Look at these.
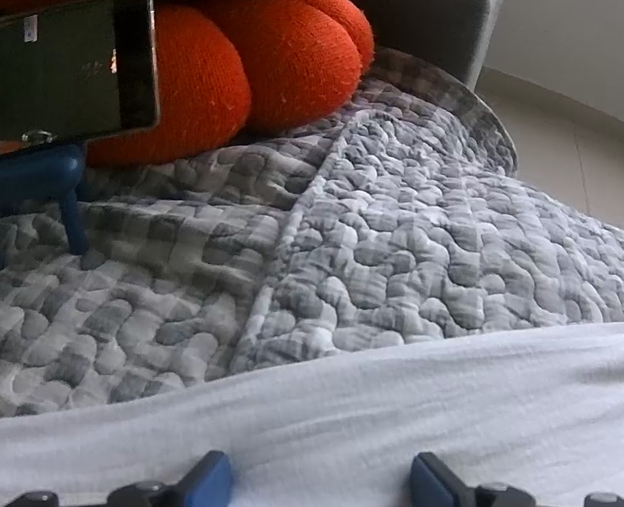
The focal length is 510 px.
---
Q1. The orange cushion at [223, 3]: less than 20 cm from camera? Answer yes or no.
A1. No.

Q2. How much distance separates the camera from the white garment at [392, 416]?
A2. 16.7 cm.

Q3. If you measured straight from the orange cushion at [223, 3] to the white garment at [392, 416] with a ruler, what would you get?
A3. 30.9 cm.

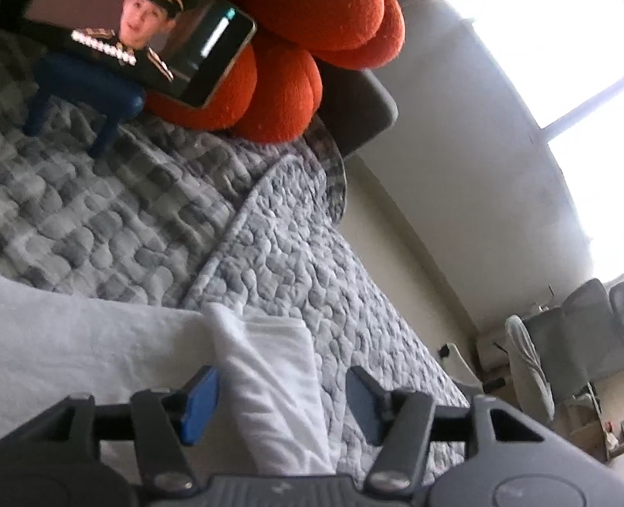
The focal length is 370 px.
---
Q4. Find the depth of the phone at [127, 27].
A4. 17.6 cm.

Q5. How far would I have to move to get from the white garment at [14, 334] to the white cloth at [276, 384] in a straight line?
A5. 12.3 cm.

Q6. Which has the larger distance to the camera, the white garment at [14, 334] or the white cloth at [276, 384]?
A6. The white cloth.

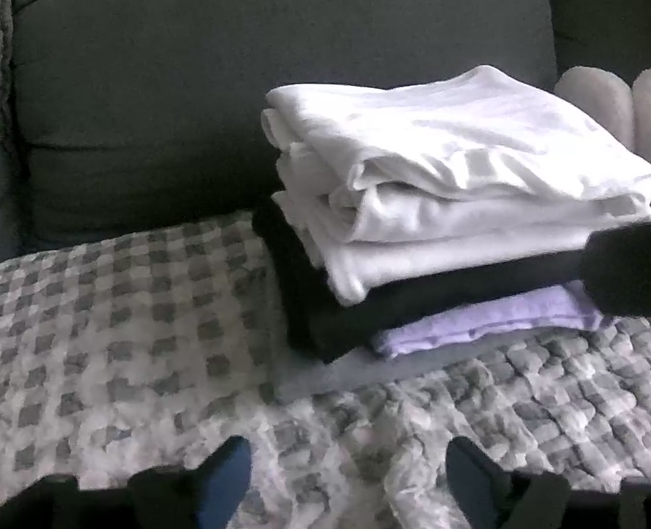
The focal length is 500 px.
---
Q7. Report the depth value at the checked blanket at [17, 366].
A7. 30.6 cm.

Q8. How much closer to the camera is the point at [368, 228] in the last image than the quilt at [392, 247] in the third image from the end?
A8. 3.7 cm.

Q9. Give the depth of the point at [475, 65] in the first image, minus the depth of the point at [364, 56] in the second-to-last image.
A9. 15.3 cm.

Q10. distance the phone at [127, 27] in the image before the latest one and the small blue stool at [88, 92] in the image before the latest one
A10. 4.8 cm.

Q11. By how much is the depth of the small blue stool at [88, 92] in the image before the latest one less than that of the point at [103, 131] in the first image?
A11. 6.2 cm.

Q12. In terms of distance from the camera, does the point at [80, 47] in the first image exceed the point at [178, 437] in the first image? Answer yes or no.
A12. Yes.

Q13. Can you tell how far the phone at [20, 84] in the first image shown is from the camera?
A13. 21.9 cm.

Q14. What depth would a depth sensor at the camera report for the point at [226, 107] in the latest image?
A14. 40.7 cm.

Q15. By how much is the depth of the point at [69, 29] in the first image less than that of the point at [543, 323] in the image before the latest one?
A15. 127.8 cm.

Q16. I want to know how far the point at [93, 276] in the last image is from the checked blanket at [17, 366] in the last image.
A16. 10.6 cm.

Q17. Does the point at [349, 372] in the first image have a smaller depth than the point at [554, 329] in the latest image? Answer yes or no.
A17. Yes.

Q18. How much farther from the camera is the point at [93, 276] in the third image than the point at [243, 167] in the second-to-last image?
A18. 5.4 cm.

